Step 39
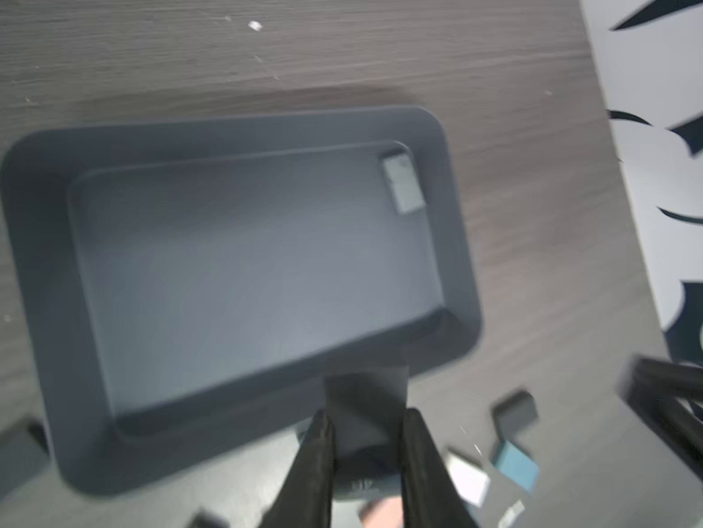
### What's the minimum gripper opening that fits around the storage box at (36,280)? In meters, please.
0.19

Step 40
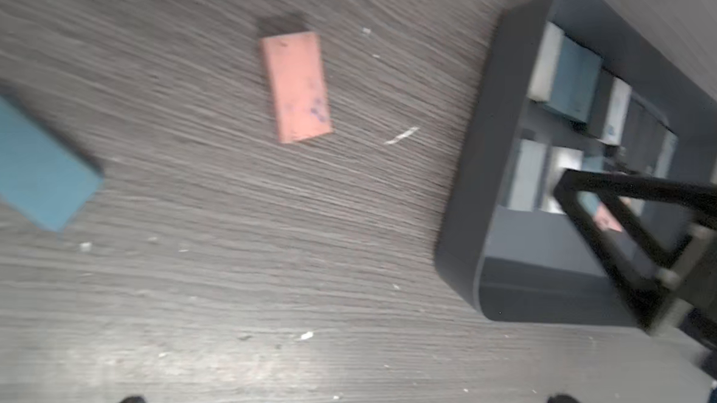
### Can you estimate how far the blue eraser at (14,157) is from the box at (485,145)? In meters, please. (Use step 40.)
0.22

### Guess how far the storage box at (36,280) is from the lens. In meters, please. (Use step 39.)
0.16

